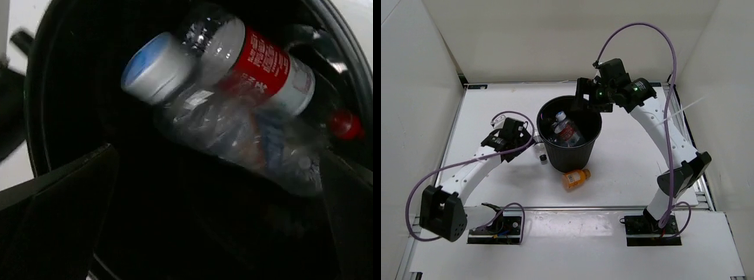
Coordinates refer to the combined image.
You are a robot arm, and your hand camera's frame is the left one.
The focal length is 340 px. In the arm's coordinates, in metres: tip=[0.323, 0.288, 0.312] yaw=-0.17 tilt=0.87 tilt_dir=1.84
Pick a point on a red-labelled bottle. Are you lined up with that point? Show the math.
Red-labelled bottle: pixel (258, 69)
Spot straight below the gripper: (337, 100)
Error right in the image ≈ -0.032 m
Error up in the image ≈ 0.036 m
Image right, in the arm's axes = (cos(yaw), sin(yaw)) = (cos(-0.17), sin(-0.17)) = (0.986, -0.169)
Image up, in the arm's axes = (-sin(yaw), cos(yaw)) = (0.169, 0.986)
Move = error right × image right + error up × image up = -0.032 × (0.986, -0.169) + 0.036 × (0.169, 0.986) = (-0.025, 0.041) m
Goal = tip + move = (0.323, 0.288) + (-0.025, 0.041) = (0.298, 0.329) m
Distance to move = √((-0.025)² + 0.041²) = 0.048 m
Lined up (within 0.02 m)? 0.048 ≥ 0.02, so no
